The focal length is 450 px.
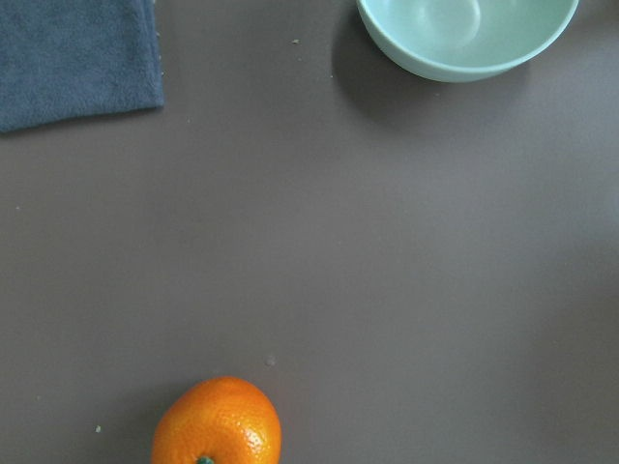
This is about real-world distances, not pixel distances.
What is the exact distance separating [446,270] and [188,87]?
0.705 ft

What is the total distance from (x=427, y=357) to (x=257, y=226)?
0.462ft

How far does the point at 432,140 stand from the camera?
0.30 m

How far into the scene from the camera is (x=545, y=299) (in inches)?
11.62

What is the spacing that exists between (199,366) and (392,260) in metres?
0.14

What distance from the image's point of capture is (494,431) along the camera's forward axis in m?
0.29

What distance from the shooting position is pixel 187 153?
30.4 cm

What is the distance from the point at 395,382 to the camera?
0.29 meters

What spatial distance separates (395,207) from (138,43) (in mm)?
204

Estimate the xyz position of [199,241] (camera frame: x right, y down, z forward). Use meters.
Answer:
(-0.074, 0.007, 0.299)

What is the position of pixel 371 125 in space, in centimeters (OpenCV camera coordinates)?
(4.2, -7.2, 30.6)

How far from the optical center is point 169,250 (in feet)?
0.98

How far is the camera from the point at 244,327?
294 mm

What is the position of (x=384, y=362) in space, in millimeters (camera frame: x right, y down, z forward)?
(48, 86, 291)

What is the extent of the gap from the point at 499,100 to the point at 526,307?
142mm

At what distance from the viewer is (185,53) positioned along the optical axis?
12.23 inches

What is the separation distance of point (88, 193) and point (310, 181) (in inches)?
5.92

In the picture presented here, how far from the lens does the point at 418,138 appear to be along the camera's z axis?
0.30 meters
